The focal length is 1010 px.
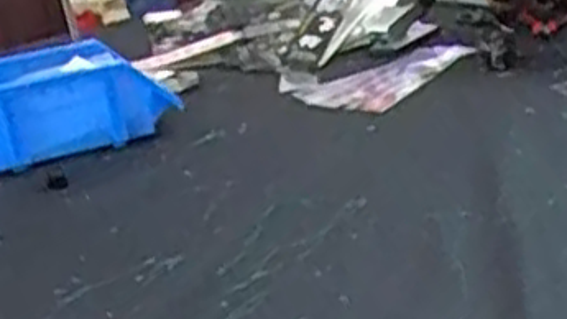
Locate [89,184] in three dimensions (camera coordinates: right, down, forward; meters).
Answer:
(-0.155, 0.020, 0.846)

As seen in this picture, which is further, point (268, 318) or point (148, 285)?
point (148, 285)

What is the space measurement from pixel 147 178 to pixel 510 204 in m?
0.307

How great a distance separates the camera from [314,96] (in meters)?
1.041

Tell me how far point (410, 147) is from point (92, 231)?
265 millimetres

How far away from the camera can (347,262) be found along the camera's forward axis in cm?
65.1

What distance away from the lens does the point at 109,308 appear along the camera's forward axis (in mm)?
642

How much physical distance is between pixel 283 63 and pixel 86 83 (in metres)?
0.284

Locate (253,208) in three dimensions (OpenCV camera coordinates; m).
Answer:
(-0.021, 0.036, 0.757)

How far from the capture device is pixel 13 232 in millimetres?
783

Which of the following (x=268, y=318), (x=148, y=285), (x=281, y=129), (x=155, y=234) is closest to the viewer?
(x=268, y=318)

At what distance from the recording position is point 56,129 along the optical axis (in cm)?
90.7

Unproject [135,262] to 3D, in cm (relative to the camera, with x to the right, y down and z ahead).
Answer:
(-9.8, 6.9, 69.9)

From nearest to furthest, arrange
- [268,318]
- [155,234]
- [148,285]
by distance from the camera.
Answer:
[268,318] → [148,285] → [155,234]

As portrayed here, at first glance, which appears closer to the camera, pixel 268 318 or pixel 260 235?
pixel 268 318

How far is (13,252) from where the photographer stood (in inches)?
29.58

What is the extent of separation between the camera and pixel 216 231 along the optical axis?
0.731 metres

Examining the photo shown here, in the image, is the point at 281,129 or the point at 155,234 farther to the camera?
the point at 281,129

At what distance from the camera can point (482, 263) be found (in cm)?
62.7

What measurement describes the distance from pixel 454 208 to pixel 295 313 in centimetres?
16.9

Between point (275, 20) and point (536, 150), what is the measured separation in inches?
21.75

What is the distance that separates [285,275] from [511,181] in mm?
190

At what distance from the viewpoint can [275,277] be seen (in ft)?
2.103
